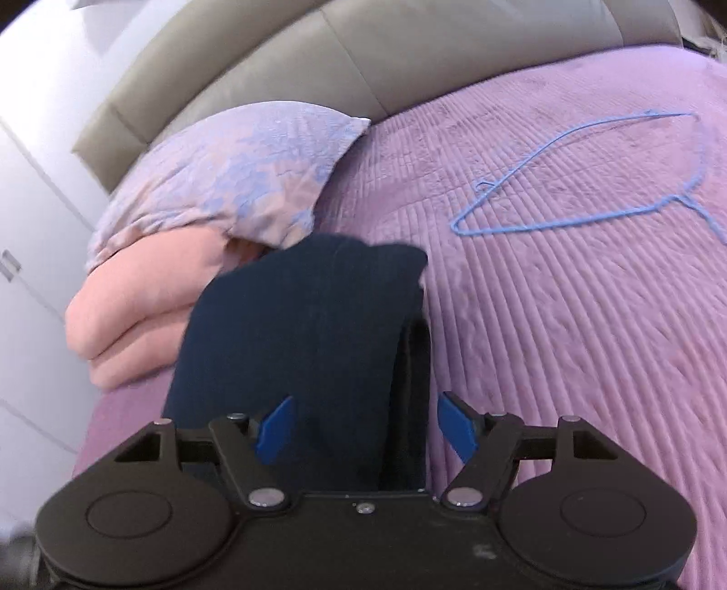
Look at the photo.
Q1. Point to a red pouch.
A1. Not found.

Q2. Along the viewing direction, how far away is the bedspread near (567, 341)? Round it. Spell it out.
A2. Twenty centimetres.

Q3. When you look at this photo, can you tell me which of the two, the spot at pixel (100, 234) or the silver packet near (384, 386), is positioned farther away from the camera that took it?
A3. Not in frame.

